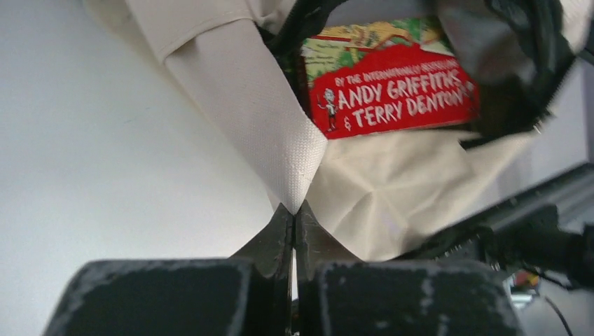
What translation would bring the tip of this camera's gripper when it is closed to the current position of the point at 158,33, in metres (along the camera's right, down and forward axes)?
(-0.076, -0.092, 0.015)

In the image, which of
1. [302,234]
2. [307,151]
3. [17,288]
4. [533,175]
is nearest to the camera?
[302,234]

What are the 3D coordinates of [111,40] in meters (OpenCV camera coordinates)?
(-0.138, -0.095, 0.220)

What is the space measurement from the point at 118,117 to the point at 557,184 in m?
0.647

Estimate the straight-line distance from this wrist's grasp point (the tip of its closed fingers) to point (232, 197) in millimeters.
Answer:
126

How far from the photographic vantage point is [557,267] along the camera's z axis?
39.0 cm

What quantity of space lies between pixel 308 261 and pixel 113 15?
24.4 centimetres

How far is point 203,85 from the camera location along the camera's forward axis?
0.513 feet

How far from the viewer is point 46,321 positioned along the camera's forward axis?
0.205m

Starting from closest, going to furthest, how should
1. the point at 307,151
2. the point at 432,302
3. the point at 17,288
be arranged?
the point at 432,302
the point at 307,151
the point at 17,288

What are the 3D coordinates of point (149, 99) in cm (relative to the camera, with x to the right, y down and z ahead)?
(-11.5, -5.4, 23.2)

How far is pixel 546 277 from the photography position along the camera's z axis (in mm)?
494

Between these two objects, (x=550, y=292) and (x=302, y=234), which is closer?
(x=302, y=234)

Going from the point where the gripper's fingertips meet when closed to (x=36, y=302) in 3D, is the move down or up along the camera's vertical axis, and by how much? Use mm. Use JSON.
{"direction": "down", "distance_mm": 73}

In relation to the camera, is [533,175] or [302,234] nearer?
[302,234]

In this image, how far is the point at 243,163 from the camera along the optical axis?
0.874 ft

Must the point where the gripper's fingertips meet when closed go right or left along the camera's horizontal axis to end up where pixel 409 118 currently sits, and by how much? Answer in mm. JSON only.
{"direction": "right", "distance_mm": 95}

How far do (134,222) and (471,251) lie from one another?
0.402 m

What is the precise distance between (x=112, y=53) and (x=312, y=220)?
0.207 m

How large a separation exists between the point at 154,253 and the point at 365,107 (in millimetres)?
205

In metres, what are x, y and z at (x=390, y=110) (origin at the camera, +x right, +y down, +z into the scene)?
(0.076, -0.048, 0.249)

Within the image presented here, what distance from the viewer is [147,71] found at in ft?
0.758

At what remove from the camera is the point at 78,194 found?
212mm

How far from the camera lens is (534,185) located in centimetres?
49.1

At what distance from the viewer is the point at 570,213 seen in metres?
0.524

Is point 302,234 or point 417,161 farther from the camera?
point 417,161

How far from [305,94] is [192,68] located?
0.101 metres
